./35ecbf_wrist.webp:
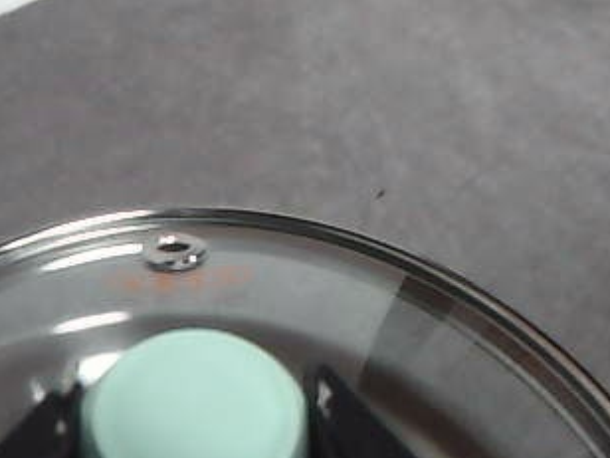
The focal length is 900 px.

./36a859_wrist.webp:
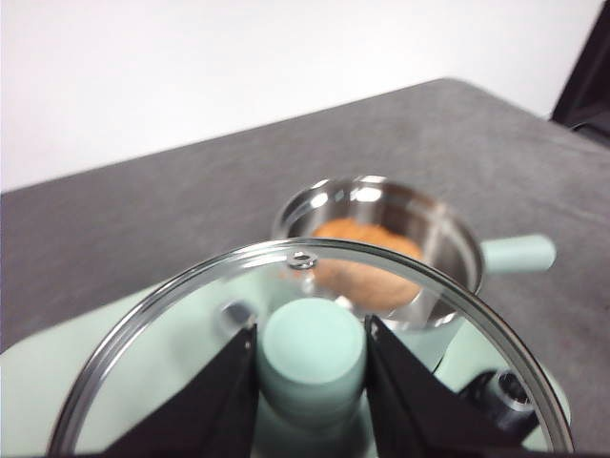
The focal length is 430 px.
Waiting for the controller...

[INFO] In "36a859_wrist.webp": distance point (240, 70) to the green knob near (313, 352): 24.3 inches
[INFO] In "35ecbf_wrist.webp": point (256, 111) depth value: 20.9 inches
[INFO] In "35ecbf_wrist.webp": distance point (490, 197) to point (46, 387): 14.2 inches
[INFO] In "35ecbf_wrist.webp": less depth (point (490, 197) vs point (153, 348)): point (153, 348)
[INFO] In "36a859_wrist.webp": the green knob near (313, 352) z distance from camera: 4.2 inches
